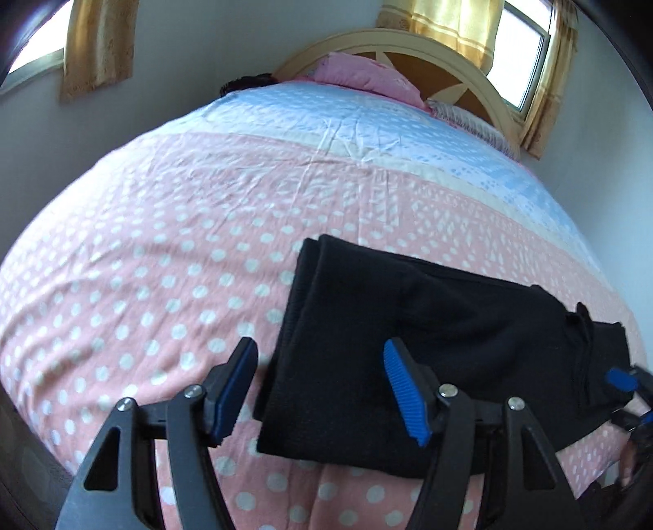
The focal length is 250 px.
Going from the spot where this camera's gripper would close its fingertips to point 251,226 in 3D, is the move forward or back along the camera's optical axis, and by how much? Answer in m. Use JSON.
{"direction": "forward", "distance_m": 0.054}

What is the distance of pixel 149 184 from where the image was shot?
7.92 inches

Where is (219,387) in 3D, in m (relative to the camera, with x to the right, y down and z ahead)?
(-0.034, 0.037, 0.075)

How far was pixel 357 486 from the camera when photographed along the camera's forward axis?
0.09 m

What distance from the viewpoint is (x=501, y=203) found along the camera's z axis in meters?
0.37

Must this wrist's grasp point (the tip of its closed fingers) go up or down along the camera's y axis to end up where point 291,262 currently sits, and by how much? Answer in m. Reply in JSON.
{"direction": "up", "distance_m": 0.046}

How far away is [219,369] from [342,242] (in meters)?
0.10

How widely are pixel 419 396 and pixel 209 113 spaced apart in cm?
55.6

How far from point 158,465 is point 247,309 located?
4.07 inches

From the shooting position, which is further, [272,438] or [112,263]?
[112,263]

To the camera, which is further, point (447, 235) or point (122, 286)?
point (447, 235)

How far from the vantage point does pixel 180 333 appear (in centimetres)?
12.2

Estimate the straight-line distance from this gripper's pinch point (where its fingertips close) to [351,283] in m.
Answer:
0.04

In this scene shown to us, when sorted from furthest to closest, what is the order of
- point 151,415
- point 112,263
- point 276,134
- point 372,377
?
point 276,134
point 112,263
point 372,377
point 151,415

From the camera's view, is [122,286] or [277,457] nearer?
[277,457]

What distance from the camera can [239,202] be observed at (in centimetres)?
20.3

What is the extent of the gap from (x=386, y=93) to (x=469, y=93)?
78.9 cm

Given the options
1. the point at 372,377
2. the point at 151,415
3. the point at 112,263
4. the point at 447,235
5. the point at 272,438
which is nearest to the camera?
the point at 151,415

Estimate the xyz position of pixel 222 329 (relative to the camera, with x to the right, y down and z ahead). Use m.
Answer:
(-0.053, 0.028, 0.130)

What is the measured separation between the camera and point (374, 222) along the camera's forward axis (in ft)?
0.73

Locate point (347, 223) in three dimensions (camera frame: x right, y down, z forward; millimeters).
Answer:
(25, -48, 212)

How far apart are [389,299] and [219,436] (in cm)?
10.6

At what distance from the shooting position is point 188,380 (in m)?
0.11

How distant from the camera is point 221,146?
0.905ft

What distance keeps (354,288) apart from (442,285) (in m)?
0.06

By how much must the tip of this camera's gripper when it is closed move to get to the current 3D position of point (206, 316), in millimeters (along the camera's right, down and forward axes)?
(-64, -13, 2)

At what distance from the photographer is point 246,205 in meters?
0.20
